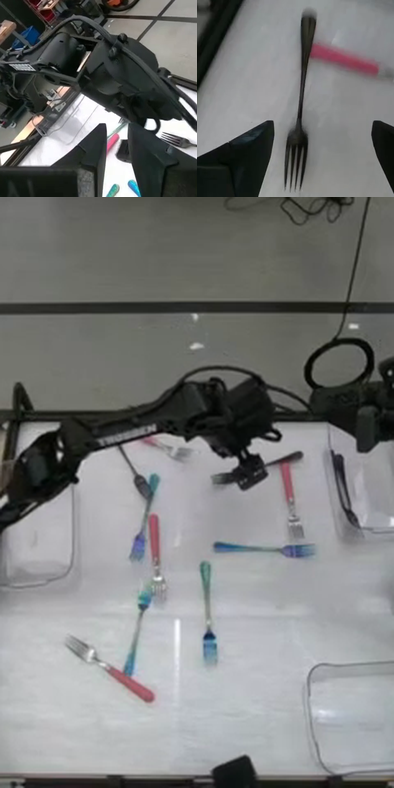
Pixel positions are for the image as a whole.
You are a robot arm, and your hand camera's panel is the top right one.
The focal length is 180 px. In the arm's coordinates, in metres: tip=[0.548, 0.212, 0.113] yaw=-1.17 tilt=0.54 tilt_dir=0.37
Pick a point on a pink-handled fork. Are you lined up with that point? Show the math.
Pink-handled fork: pixel (370, 69)
Spot straight below the gripper: (313, 132)
Offset right in the image ≈ 0.071 m
Offset up in the image ≈ 0.077 m
Image right, in the arm's axes = (cos(yaw), sin(yaw)) = (cos(-1.17), sin(-1.17)) = (0.390, -0.921)
Image up, in the arm's axes = (-sin(yaw), cos(yaw)) = (0.921, 0.390)
Move = offset right · image right + offset up · image up = 0.071 · (0.390, -0.921) + 0.077 · (0.921, 0.390) = (0.099, -0.035) m
New position = tip + move = (0.548, 0.212) + (0.099, -0.035) = (0.647, 0.177) m
Distance to move = √(0.099² + (-0.035)²) = 0.105 m
Lined up (within 0.02 m)? 0.105 ≥ 0.02, so no
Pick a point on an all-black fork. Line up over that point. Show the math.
All-black fork: pixel (300, 118)
Spot straight below the gripper: (313, 132)
Offset right in the image ≈ -0.016 m
Offset up in the image ≈ 0.016 m
Image right, in the arm's axes = (cos(yaw), sin(yaw)) = (cos(-1.17), sin(-1.17)) = (0.390, -0.921)
Image up, in the arm's axes = (-sin(yaw), cos(yaw)) = (0.921, 0.390)
Move = offset right · image right + offset up · image up = -0.016 · (0.390, -0.921) + 0.016 · (0.921, 0.390) = (0.008, 0.021) m
New position = tip + move = (0.548, 0.212) + (0.008, 0.021) = (0.556, 0.233) m
Distance to move = √(0.008² + 0.021²) = 0.022 m
Lined up before moving (within 0.02 m)? 0.022 ≥ 0.02, so no
